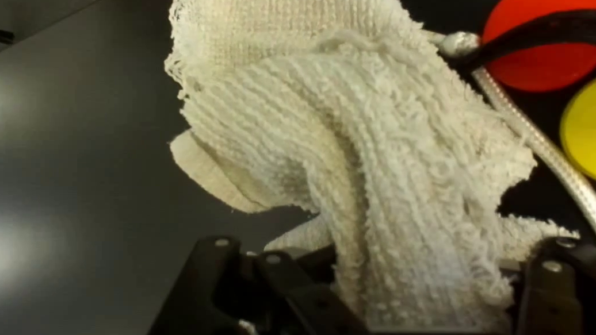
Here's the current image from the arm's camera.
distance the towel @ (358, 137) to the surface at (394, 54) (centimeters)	3.2
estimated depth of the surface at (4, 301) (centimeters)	39.9
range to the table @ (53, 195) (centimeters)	33.6
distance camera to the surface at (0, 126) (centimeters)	37.9
